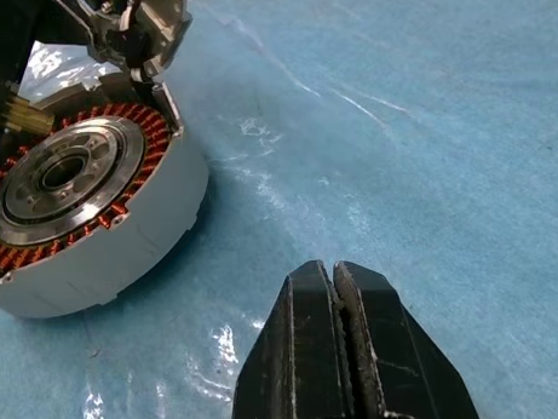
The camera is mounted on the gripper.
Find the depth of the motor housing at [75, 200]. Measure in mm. Somewhere near 147 mm.
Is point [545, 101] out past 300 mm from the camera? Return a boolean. False
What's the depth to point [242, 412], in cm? Estimated at 6.1 cm.
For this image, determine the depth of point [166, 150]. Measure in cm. Roughly 14.7 cm from the viewpoint.
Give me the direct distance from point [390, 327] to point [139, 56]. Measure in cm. About 13.7 cm.
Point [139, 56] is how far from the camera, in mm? 167 mm.
